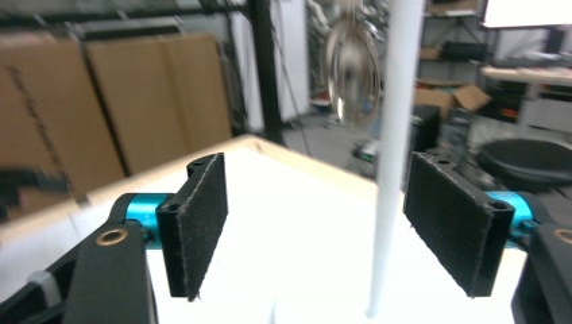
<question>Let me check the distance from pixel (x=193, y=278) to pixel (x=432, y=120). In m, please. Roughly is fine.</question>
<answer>1.84 meters</answer>
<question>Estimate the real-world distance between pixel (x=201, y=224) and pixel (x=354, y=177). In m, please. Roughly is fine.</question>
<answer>0.52 meters</answer>
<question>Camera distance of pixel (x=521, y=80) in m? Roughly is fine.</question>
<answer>1.22 meters</answer>
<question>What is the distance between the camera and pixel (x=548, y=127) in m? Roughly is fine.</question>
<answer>1.57 meters</answer>
